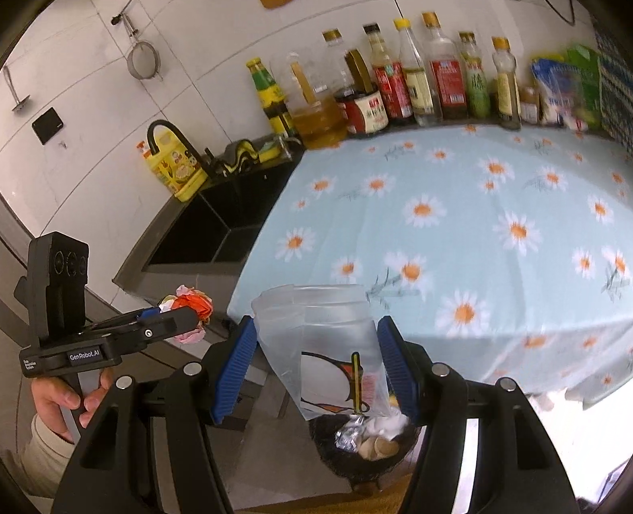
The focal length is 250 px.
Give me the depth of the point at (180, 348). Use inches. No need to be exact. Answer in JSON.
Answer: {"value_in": 29}
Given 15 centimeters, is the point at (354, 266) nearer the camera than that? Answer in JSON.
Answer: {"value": false}
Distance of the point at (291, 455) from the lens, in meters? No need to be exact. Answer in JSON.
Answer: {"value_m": 0.85}
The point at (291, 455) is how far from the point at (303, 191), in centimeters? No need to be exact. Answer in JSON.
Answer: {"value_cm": 110}
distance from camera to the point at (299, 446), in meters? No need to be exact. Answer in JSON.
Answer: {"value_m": 0.87}
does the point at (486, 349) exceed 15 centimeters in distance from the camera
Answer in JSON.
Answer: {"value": true}
